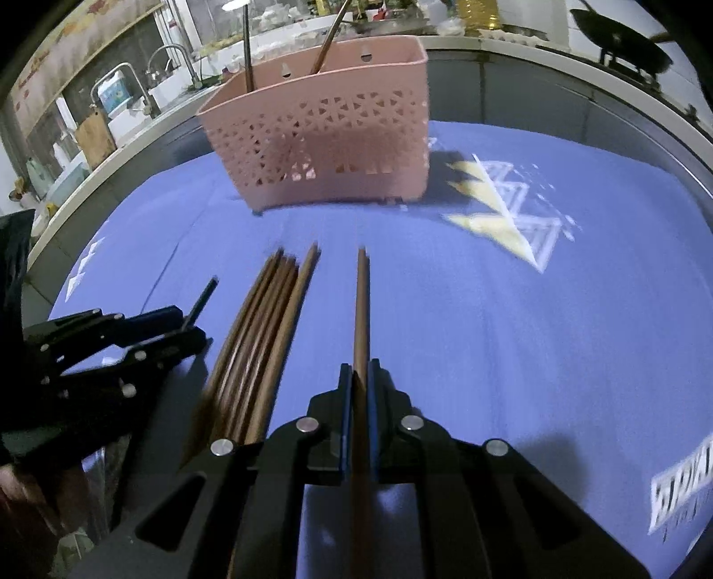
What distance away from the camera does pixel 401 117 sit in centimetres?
13.7

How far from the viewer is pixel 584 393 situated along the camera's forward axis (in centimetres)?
9.8

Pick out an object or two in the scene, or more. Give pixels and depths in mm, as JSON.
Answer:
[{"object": "single brown chopstick", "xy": [362, 303], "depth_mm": 149}]

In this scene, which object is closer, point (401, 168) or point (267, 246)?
point (401, 168)

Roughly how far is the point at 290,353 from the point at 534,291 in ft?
0.46

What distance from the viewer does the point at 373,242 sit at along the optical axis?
173mm

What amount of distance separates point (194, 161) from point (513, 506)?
1.896 feet

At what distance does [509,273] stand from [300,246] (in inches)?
5.37

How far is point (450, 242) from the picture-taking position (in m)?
0.16

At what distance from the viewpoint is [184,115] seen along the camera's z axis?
1.476ft

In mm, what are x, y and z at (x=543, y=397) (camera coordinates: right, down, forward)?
(89, 45, 104)

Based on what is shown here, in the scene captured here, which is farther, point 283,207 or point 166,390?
point 283,207

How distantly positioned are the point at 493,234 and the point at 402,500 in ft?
0.53

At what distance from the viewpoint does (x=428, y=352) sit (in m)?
0.13

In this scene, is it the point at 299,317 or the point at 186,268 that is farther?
the point at 186,268

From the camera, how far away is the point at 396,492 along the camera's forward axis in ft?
0.32

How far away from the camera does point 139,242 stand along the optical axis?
0.840 ft

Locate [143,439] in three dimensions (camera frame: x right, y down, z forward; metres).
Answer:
(-0.147, 0.093, 0.127)
